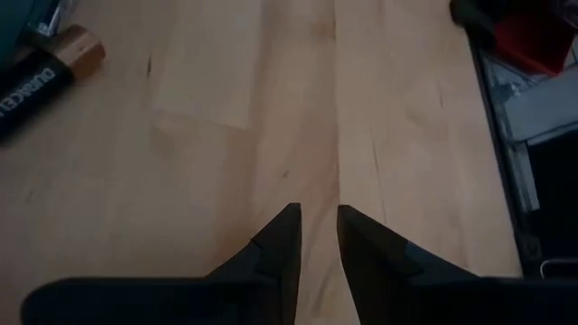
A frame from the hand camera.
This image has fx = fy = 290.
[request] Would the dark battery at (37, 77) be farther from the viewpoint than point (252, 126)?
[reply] No
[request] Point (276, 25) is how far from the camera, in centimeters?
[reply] Roughly 16.6 cm
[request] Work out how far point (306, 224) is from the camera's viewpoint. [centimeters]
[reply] Roughly 13.5 cm
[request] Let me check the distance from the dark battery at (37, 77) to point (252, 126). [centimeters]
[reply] Roughly 7.9 cm
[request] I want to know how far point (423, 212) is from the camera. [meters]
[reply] Roughly 0.170 m
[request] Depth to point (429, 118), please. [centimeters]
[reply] Roughly 20.2 cm
